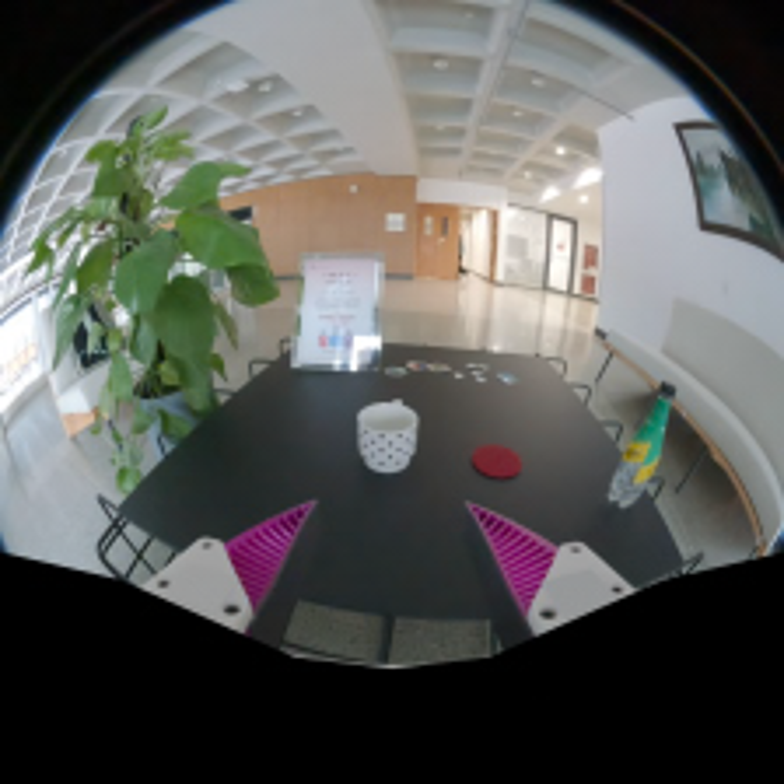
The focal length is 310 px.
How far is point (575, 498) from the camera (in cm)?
39.8
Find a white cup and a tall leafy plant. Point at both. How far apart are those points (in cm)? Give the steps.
White cup: at (386, 435), depth ~ 42.7 cm
Tall leafy plant: at (148, 281), depth ~ 37.2 cm
Difference in the image plane ~ 48.4 cm
Depth difference = 42.7 - 37.2 = 5.5 cm
Total distance = sqrt(difference in the image plane**2 + depth difference**2) = sqrt(48.4**2 + 5.5**2) = 48.7 cm
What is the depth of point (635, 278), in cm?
223.5
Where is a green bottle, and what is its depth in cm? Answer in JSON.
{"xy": [642, 446], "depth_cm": 32.3}
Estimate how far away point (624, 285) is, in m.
2.464
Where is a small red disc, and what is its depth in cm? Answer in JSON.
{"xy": [495, 460], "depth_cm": 48.9}
